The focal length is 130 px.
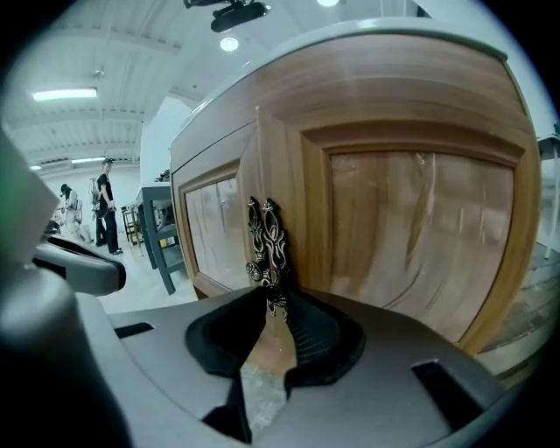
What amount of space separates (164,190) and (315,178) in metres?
0.99

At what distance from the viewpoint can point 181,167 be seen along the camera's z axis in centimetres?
21.6

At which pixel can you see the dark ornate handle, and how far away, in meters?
[266, 241], 0.116 meters

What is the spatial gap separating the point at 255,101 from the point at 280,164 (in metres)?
0.08

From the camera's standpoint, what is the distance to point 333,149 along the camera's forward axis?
100 millimetres

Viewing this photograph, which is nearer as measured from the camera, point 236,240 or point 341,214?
point 341,214

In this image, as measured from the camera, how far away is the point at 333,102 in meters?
0.07

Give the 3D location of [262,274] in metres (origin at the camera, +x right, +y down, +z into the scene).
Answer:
(-0.014, 0.051, 0.119)

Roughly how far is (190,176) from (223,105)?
13.0 cm

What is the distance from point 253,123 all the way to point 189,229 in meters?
0.24

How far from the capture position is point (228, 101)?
0.13m

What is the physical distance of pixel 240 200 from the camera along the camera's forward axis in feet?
0.48

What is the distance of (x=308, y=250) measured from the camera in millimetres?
111

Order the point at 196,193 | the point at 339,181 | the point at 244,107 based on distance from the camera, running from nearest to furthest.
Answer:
the point at 339,181 → the point at 244,107 → the point at 196,193

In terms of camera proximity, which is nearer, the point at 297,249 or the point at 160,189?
the point at 297,249

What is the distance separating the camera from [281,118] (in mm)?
112

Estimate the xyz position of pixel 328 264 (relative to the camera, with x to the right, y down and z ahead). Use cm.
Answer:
(4.2, 3.7, 10.2)

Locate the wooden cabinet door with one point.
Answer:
[412, 233]

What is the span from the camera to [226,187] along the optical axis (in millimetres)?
160
